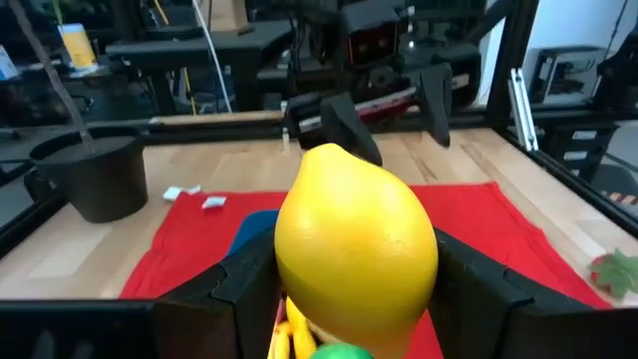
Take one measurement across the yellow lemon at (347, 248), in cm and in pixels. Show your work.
Actual size ≈ 4.5 cm
Opposite edges: (277, 217), (434, 286)
Size in pixels = √((434 - 277)² + (286 - 217)²) = 171 px
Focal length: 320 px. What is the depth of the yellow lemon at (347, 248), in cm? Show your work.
Depth = focal length · actual size / size in pixels = 320 · 4.5 / 171 = 8.4 cm
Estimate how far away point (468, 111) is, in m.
0.659
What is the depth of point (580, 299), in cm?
28.1
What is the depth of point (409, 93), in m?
0.315
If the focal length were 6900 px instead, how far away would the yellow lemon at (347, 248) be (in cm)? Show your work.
Depth = focal length · actual size / size in pixels = 6900 · 4.5 / 171 = 181.6 cm
